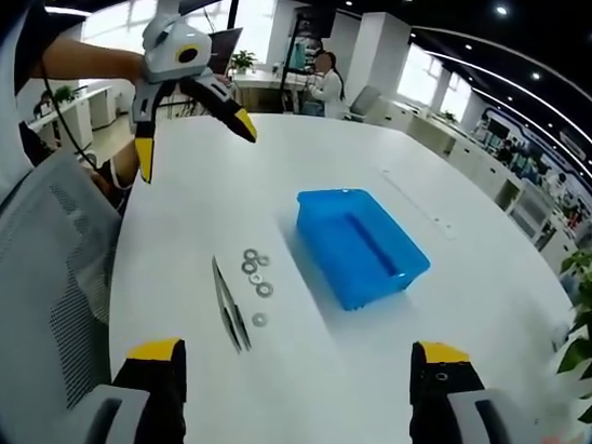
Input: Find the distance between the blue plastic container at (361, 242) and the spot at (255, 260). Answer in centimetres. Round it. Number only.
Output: 16
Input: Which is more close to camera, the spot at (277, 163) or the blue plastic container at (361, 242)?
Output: blue plastic container at (361, 242)
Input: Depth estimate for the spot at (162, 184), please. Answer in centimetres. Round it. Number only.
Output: 37
